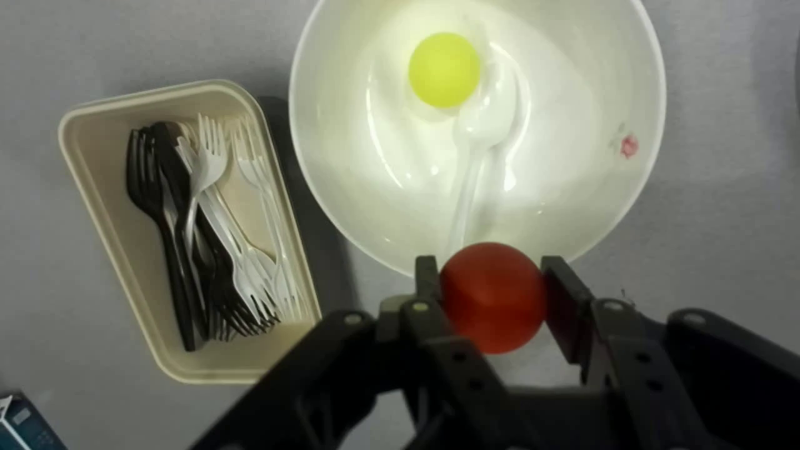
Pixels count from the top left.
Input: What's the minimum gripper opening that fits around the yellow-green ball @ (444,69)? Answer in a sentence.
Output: The yellow-green ball @ (444,69) is roughly 40 millimetres across.
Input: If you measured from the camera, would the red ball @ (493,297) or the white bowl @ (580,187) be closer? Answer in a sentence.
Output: For the red ball @ (493,297) versus the white bowl @ (580,187), closer to the camera is the red ball.
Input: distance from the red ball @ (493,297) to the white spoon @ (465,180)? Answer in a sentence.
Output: The Euclidean distance from the red ball @ (493,297) to the white spoon @ (465,180) measures 130 millimetres.
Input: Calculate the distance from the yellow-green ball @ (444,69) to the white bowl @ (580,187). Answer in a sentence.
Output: The Euclidean distance from the yellow-green ball @ (444,69) to the white bowl @ (580,187) measures 99 millimetres.
